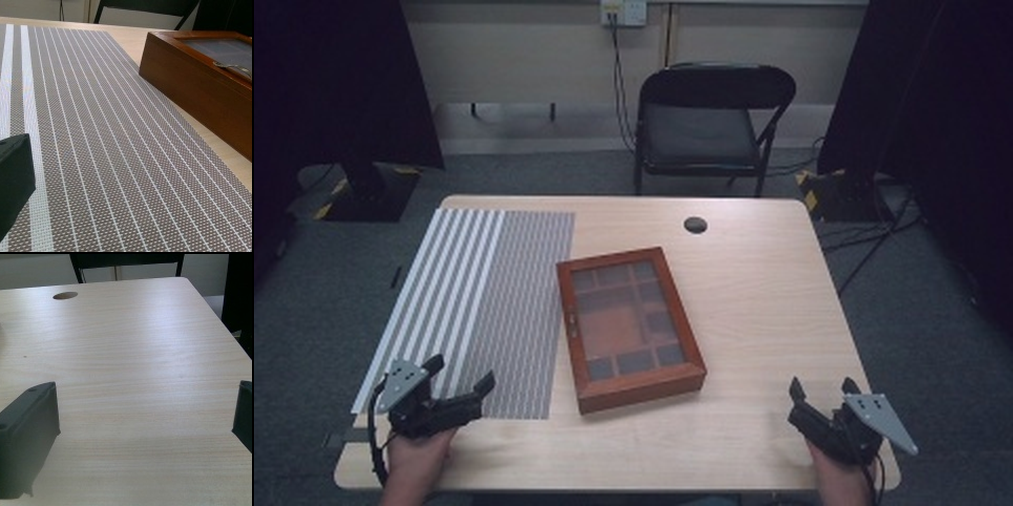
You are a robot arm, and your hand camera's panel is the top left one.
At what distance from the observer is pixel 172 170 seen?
186 millimetres

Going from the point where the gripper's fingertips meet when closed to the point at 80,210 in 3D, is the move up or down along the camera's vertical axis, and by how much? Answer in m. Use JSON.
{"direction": "down", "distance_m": 0.046}

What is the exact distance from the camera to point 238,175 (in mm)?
196

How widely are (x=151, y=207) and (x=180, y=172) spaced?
0.04 metres

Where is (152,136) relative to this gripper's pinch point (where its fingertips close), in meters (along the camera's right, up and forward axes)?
(0.018, -0.003, 0.102)

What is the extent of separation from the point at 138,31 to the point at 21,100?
0.36 metres

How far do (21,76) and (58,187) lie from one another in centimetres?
16.2

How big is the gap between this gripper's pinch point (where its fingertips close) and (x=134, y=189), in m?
0.06

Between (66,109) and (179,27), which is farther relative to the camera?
(179,27)

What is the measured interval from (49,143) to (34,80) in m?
0.11

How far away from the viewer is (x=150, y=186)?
0.17 metres

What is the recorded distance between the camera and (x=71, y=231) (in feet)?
0.43

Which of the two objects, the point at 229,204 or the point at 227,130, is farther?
the point at 227,130

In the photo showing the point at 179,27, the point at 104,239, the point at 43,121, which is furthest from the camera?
the point at 179,27

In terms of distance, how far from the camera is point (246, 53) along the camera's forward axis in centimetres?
32.2

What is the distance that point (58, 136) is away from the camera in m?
0.19

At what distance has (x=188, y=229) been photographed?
0.15 meters

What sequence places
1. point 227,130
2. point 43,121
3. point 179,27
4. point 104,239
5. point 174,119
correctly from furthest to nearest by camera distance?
point 179,27
point 174,119
point 227,130
point 43,121
point 104,239

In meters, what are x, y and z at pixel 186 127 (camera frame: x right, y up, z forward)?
(0.063, -0.002, 0.238)

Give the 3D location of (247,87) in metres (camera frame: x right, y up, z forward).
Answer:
(0.107, 0.034, 0.203)

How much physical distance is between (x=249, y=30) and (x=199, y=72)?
4.677 feet

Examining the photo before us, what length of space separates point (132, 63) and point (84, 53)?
0.248ft

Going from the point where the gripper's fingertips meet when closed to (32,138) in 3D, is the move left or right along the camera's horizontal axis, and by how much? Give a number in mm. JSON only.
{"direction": "left", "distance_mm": 83}

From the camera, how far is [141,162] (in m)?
0.19

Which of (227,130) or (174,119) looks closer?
(227,130)

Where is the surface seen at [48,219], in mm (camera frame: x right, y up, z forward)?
(-46, -56, 135)

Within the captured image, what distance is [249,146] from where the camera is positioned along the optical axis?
0.694 feet
